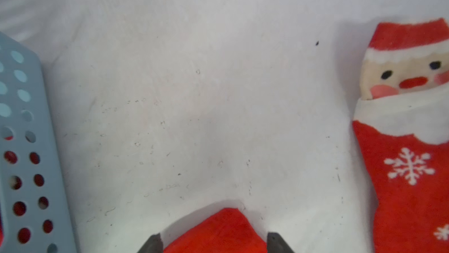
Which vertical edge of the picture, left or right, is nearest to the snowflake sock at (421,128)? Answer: Right
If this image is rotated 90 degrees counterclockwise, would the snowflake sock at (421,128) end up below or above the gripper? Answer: Above
